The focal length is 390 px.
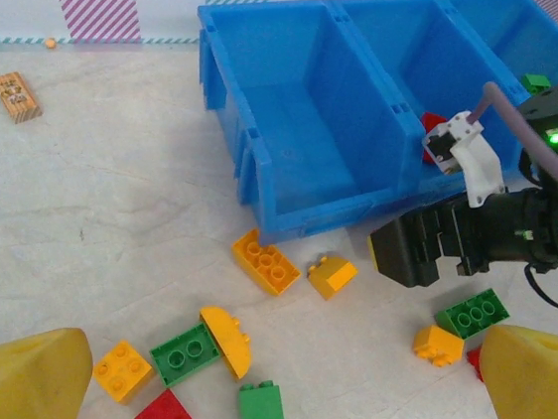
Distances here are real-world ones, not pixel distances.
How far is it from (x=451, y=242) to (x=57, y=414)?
0.963ft

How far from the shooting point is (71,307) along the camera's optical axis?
33.6cm

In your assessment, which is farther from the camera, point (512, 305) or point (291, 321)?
point (512, 305)

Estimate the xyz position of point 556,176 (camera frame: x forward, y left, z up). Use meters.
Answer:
(0.219, -0.159, 0.019)

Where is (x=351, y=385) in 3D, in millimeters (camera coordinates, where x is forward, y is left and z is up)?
(344, -64, -155)

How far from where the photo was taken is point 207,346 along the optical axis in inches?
12.78

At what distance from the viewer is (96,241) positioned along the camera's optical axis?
0.368 metres

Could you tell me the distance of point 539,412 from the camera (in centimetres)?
7.4

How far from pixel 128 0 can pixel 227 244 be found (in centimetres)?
34.0

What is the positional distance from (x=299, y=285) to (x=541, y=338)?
30.5 cm

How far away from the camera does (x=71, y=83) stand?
455 mm

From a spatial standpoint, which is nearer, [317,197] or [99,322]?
[99,322]

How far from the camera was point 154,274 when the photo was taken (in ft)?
1.189

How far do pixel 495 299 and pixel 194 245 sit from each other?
30.6 centimetres

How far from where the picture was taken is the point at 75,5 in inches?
18.55

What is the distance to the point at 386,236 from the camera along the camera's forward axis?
1.088ft

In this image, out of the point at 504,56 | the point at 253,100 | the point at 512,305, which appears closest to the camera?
the point at 512,305

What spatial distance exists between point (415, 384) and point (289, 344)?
12.1cm

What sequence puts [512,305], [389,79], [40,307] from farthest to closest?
[512,305], [389,79], [40,307]

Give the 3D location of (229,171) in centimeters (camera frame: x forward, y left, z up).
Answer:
(43.3, 5.4, 4.2)

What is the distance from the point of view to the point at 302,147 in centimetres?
46.2

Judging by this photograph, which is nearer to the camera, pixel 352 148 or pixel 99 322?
pixel 99 322

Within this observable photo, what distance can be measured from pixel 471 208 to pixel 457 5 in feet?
1.078
